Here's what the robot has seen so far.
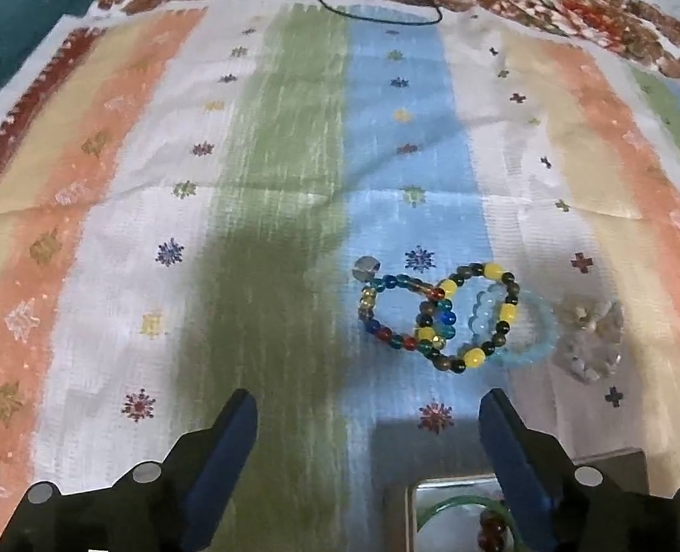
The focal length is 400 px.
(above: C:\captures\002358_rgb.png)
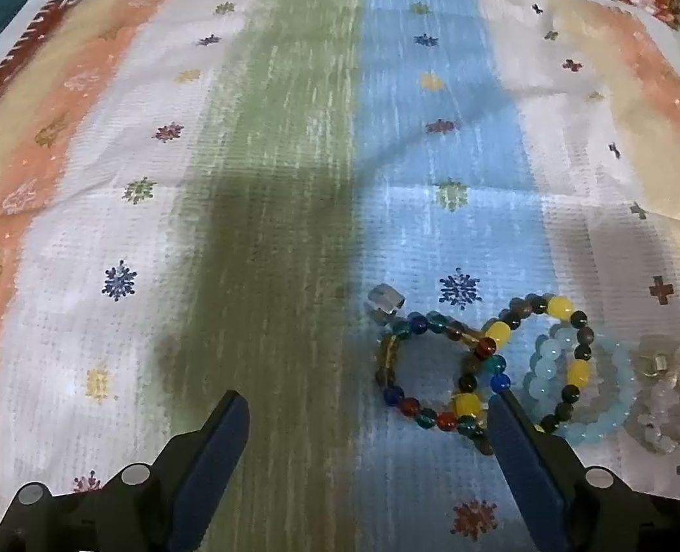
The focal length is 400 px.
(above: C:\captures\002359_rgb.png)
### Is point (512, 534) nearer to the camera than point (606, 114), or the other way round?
point (512, 534)

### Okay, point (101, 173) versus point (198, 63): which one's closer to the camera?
point (101, 173)

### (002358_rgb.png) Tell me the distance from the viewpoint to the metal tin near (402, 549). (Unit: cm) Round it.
15

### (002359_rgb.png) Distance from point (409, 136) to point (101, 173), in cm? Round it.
21

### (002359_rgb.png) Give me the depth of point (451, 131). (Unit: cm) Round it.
25

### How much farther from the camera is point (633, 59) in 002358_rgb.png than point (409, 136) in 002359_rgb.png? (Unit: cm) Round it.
29

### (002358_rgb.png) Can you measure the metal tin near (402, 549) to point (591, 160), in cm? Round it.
41

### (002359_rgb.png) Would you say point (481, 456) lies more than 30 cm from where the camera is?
No

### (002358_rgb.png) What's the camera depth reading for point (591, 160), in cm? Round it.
36

